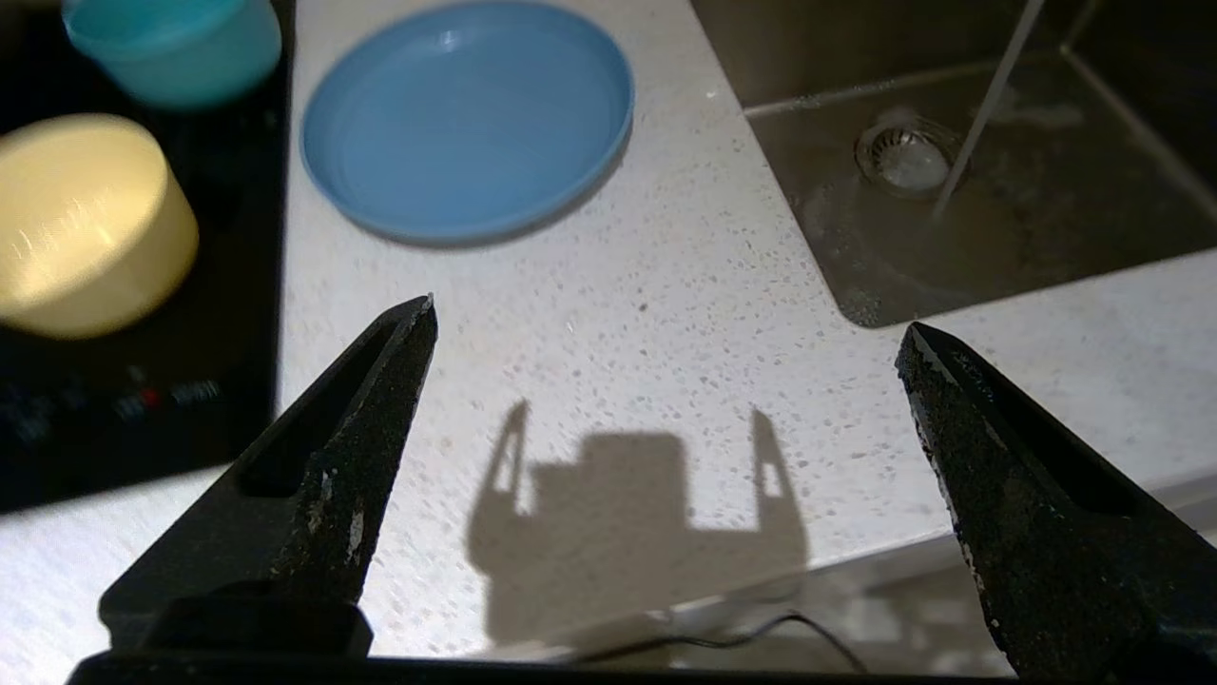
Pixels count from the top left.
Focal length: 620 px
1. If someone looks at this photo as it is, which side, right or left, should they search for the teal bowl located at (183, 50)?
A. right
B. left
B.
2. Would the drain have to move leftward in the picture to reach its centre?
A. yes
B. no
A.
